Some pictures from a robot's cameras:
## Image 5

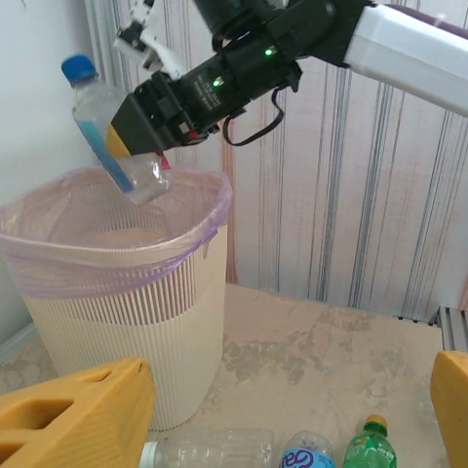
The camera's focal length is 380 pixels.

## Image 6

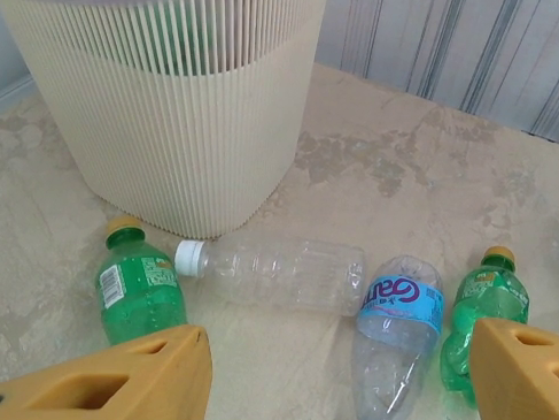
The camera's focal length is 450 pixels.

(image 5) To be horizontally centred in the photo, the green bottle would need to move left.
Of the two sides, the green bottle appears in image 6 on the left.
